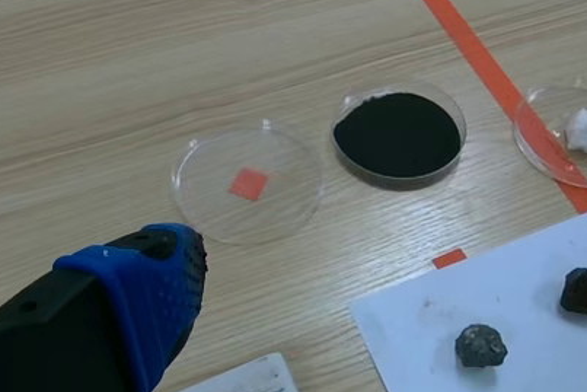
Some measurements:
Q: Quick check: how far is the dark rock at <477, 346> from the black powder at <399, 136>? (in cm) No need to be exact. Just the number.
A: 16
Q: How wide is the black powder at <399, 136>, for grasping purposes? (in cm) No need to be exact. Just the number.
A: 8
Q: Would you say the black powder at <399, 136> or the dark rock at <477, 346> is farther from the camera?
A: black powder
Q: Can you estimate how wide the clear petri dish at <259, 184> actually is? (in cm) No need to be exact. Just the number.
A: 9
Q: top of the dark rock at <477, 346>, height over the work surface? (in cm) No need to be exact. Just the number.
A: 2
